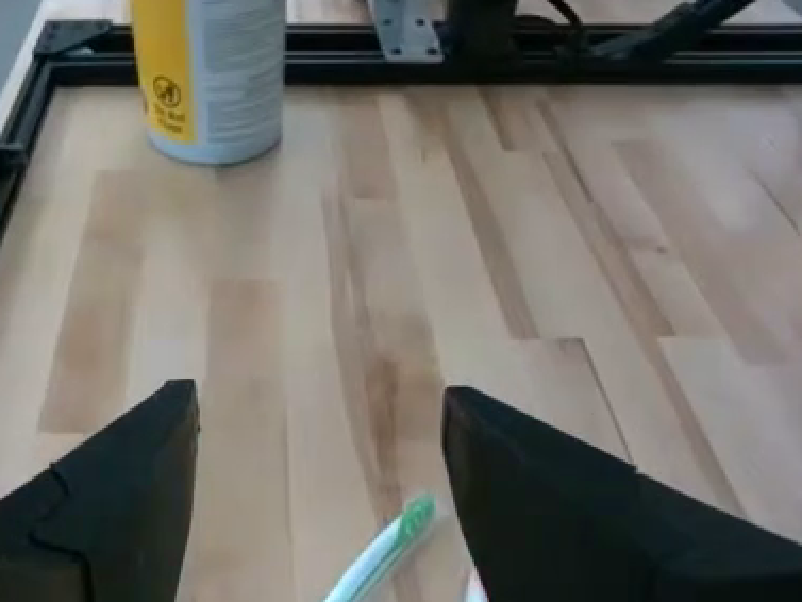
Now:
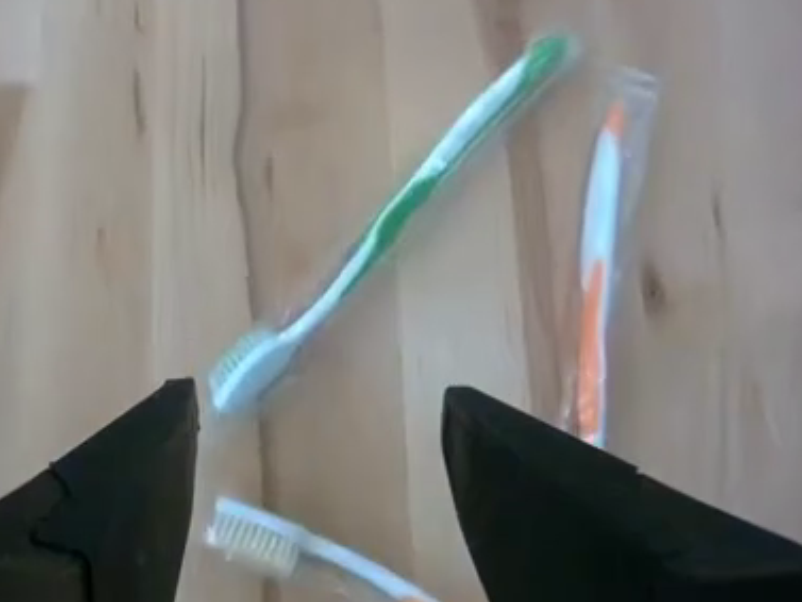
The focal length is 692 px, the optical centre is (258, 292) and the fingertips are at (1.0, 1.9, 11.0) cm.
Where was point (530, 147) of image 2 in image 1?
[412, 591]
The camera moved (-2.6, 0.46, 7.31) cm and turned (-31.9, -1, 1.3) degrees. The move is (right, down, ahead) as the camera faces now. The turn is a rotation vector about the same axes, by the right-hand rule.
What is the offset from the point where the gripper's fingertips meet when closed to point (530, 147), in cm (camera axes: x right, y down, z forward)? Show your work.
In image 1: (412, 591)
Lens distortion: small
With the camera's turn undone = (412, 591) rotated by (31.9, 1, -1.3) degrees = (416, 185)
Disparity in x = 416 - 530 = -114 px
Pixels from centre = 416 - 258 = 158 px
Depth = (focal length * move right - pixels from centre * move ahead) / disparity = (692 * (-2.6) - 158 * 7.31) / (-114) = (-1799.2 - 1154.98) / (-114) = -2954.18 / (-114) = 25.9 cm
Right of the camera = (x - centre x) * depth / focal length = (530 - 258) * 25.9 / 692 = 10.2 cm
Down from the camera = (y - centre y) * depth / focal length = (147 - 292) * 25.9 / 692 = -5.4 cm
Offset = (right, down, depth) - fingertips = (10.2, -5.4, 25.9) - (1.0, 1.9, 11.0) = (9.2, -7.3, 14.9) cm
Between the fingers? no
